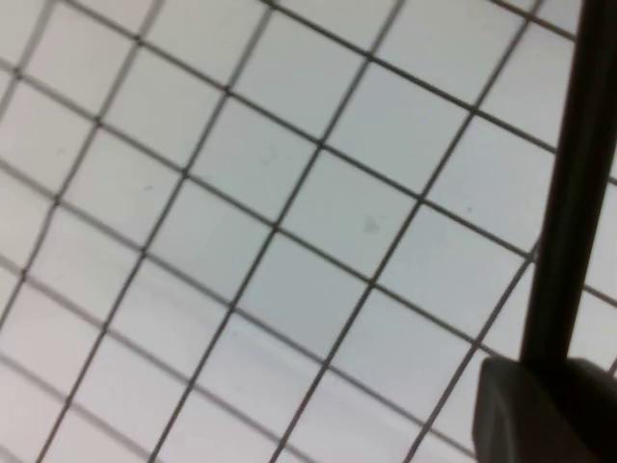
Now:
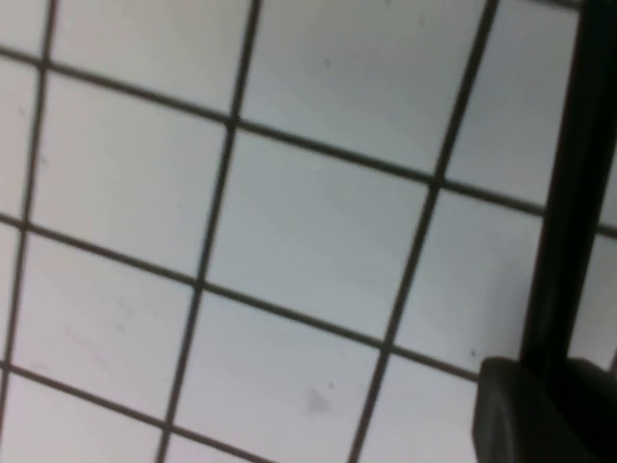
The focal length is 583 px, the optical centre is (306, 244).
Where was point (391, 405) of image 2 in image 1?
[415, 235]
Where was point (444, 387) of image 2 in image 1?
[448, 229]
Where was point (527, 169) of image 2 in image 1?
[525, 111]
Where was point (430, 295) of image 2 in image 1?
[454, 173]
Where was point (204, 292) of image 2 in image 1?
[322, 150]
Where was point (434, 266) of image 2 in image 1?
[460, 156]
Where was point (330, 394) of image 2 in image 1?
[380, 222]
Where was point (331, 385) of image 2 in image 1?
[382, 217]
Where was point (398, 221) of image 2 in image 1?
[447, 126]
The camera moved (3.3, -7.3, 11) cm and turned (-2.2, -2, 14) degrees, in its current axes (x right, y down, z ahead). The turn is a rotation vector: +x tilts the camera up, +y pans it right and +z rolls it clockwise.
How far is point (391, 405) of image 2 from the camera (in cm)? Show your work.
In image 1: (415, 235)
Lens distortion: small
With the camera's turn undone = (415, 235) rotated by (2.2, 2, -14) degrees = (428, 184)
Parallax in y = 184 - 405 = -221 px
Pixels from centre = 184 - 244 = -60 px
Depth = (focal length × move down - pixels from centre × move ahead) / parallax = (583 × (-7.3) - (-60) × 11) / (-221) = (-4255.9 - (-660)) / (-221) = -3595.9 / (-221) = 16.3 cm
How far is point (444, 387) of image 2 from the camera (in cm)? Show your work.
In image 1: (448, 229)
Lens distortion: small
With the camera's turn undone = (448, 229) rotated by (2.2, 2, -14) degrees = (459, 170)
Parallax in y = 170 - 387 = -217 px
Pixels from centre = 170 - 244 = -74 px
Depth = (focal length × move down - pixels from centre × move ahead) / parallax = (583 × (-7.3) - (-74) × 11) / (-217) = (-4255.9 - (-814)) / (-217) = -3441.9 / (-217) = 15.9 cm
